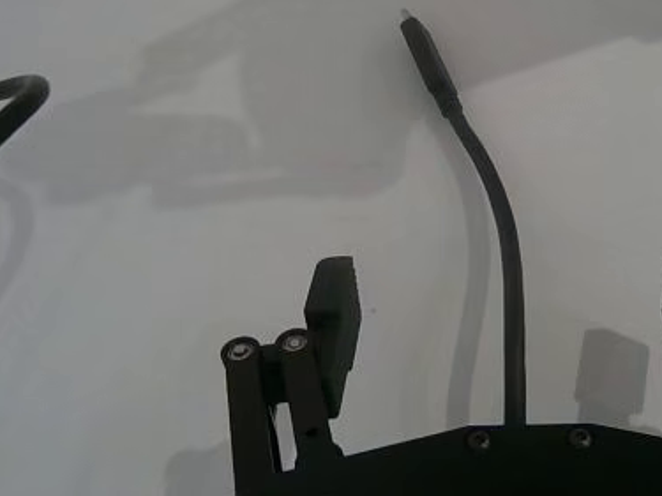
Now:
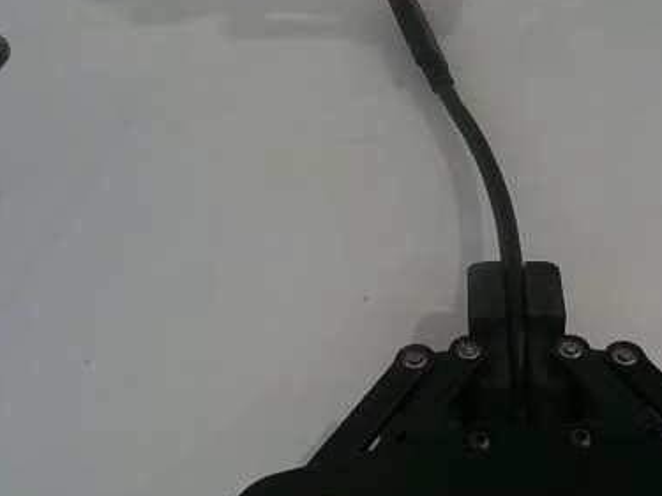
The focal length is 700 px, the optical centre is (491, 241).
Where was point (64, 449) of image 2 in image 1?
[104, 455]
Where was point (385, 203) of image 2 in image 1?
[393, 223]
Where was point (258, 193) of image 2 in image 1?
[275, 216]
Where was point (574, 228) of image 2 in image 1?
[567, 241]
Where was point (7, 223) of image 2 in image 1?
[47, 250]
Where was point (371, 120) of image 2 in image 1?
[378, 147]
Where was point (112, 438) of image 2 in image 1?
[147, 444]
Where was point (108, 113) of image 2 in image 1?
[136, 147]
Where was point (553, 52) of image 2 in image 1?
[545, 78]
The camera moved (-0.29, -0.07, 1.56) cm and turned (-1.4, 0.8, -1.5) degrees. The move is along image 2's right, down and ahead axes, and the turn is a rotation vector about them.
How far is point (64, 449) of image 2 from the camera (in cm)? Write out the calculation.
Same point in image 1: (104, 455)
Lens distortion: small
Without the rotation = (104, 455) rotated by (1.4, -0.8, 1.5) degrees = (89, 428)
Parallax in x = 89 - 64 = 25 px
Pixels from centre = 89 - 491 = -402 px
Depth = (focal length · move right - pixels from centre · move ahead) / parallax = (700 · (-0.29) - (-402) · 1.56) / 25 = (-203 - (-627.12)) / 25 = 424.12 / 25 = 17.0 cm
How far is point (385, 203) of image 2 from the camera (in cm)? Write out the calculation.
Same point in image 1: (393, 223)
Lens distortion: small
Without the rotation = (393, 223) rotated by (1.4, -0.8, 1.5) degrees = (384, 203)
Parallax in x = 384 - 385 = -1 px, too small to triangulate
Estimated depth ≈ 19.1 cm
